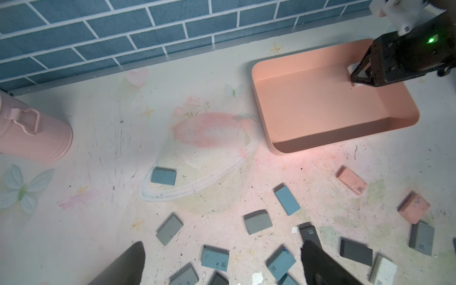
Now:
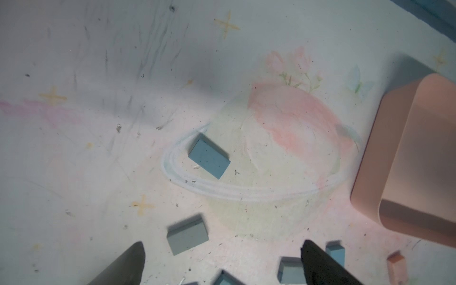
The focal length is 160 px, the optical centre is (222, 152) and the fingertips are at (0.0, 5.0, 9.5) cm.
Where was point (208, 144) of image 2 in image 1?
[159, 169]
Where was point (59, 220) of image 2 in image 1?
[96, 254]
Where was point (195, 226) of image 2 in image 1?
[170, 219]
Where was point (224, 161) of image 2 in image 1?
[171, 173]
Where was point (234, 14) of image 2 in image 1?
[149, 105]
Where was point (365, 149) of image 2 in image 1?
[261, 118]
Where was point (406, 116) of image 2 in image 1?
[256, 89]
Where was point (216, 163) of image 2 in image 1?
[167, 177]
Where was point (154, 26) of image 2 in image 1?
[116, 133]
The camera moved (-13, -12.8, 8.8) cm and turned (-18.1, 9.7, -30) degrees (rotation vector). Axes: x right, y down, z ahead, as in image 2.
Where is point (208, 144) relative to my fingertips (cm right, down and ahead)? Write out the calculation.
Match in image 1: (159, 169)
Lens distortion: small
Corrected for the turn = (159, 169) rotated by (18.1, -9.7, 30) degrees = (136, 72)
Disparity in x = 136 - 208 = -72 px
Pixels from centre = 136 - 222 = -86 px
Depth = (focal length · move right - pixels from centre · move ahead) / disparity = (160 · (-13) - (-86) · 8.8) / (-72) = (-2080 - (-756.8)) / (-72) = -1323.2 / (-72) = 18.4 cm
Right of the camera = (x - centre x) · depth / focal length = (208 - 222) · 18.4 / 160 = -1.6 cm
Down from the camera = (y - centre y) · depth / focal length = (144 - 152) · 18.4 / 160 = -0.9 cm
From the fingertips = (right, down, depth) - fingertips = (-1.6, -0.9, 18.4) - (0.0, 5.0, 9.5) = (-1.6, -5.9, 8.9) cm
If I closed now, would that point be between the fingertips? no
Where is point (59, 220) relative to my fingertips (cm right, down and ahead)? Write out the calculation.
Match in image 1: (96, 254)
Lens distortion: small
Corrected for the turn = (96, 254) rotated by (18.1, -9.7, 30) degrees = (33, 120)
Disparity in y = 120 - 220 = -100 px
Pixels from centre = 120 - 152 = -32 px
Depth = (focal length · move down - pixels from centre · move ahead) / disparity = (160 · (-12.8) - (-32) · 8.8) / (-100) = (-2048 - (-281.6)) / (-100) = -1766.4 / (-100) = 17.7 cm
Right of the camera ≈ -18.2 cm
Down from the camera ≈ 7.0 cm
From the fingertips = (right, down, depth) - fingertips = (-18.2, 7.0, 17.7) - (0.0, 5.0, 9.5) = (-18.2, 2.0, 8.2) cm
If I closed now, would that point be between the fingertips? no
